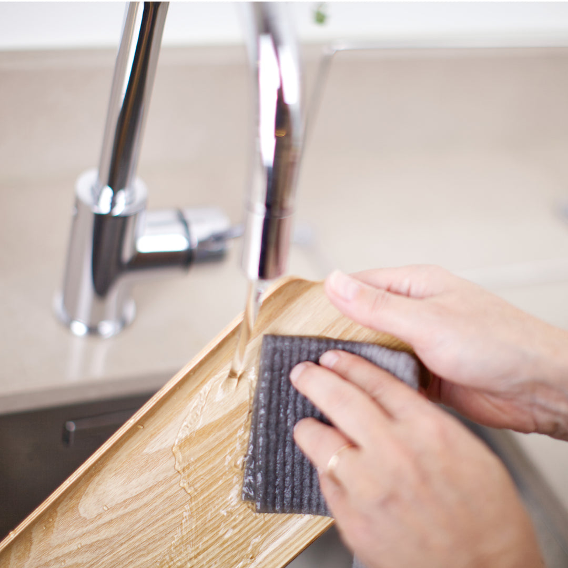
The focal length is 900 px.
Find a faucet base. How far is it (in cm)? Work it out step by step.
Position in the image: (100, 326)
Edges: (57, 317), (131, 322)
Span in the image = sqrt((131 - 57)^2 + (322 - 317)^2) = 74 px
Actual span: about 5.1 cm
Distance = focal length * actual span / span in the image = 900 * 5.1 / 74 = 62.0 cm
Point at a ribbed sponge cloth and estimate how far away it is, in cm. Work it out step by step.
Position in the image: (286, 408)
Edges: (255, 509), (337, 340)
Span in the image = sqrt((337 - 255)^2 + (509 - 340)^2) = 188 px
Actual span: about 10.6 cm
Distance = focal length * actual span / span in the image = 900 * 10.6 / 188 = 50.7 cm
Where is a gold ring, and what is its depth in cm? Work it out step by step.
Position in the image: (336, 460)
Edges: (327, 474), (350, 442)
Span in the image = sqrt((350 - 327)^2 + (474 - 442)^2) = 39 px
Actual span: about 2.0 cm
Distance = focal length * actual span / span in the image = 900 * 2.0 / 39 = 46.2 cm
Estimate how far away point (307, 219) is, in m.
0.76
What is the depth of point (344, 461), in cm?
46.7
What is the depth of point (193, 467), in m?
0.53
